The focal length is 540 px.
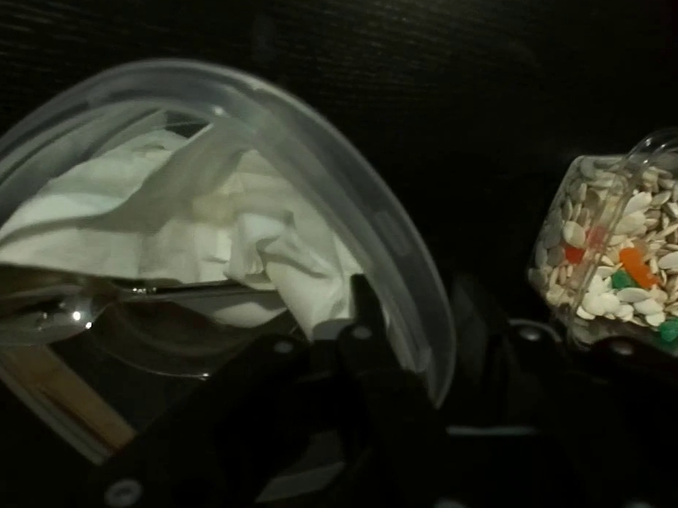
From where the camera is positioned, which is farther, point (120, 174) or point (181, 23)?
point (181, 23)

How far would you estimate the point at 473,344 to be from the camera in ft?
0.493

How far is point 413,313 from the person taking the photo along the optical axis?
165mm

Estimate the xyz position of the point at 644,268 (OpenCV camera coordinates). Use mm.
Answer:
(198, 10, 360)

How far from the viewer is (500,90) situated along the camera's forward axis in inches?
12.65

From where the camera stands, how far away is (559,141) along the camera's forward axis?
13.50 inches

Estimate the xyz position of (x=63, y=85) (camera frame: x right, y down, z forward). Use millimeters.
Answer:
(-134, -82, 255)

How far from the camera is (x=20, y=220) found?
160mm

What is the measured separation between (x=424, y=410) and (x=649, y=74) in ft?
1.114

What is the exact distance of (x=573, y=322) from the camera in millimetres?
356

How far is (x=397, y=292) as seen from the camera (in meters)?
0.160

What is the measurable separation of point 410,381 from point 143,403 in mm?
263

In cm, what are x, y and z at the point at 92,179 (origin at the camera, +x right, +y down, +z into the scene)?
(-8.0, -2.4, 17.1)

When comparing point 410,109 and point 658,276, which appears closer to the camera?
point 410,109

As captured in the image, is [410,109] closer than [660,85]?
Yes

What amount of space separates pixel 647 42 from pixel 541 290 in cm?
16.4

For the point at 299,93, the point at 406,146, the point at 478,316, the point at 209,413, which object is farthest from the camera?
the point at 406,146

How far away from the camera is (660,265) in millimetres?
365

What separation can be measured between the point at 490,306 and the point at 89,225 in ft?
0.418

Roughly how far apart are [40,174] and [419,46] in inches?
8.35

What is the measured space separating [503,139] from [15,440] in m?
0.343

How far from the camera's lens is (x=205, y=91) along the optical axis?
0.134 meters

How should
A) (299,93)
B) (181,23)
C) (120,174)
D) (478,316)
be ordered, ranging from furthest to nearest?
(299,93) → (181,23) → (120,174) → (478,316)
